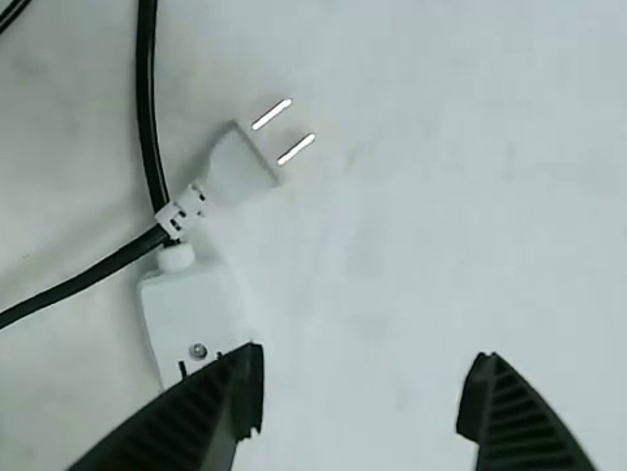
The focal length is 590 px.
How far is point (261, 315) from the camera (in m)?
0.202
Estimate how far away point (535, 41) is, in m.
0.187
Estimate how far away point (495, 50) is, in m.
0.187
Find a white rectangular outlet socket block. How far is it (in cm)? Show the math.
Position in the image: (190, 307)
Edge pixels: (148, 335), (240, 307)
Span in pixels = √((240 - 148)² + (335 - 307)²) = 96 px
Physical span ≈ 3.0 cm
Distance = focal length × physical span / span in pixels = 590 × 3.0 / 96 = 18.4 cm
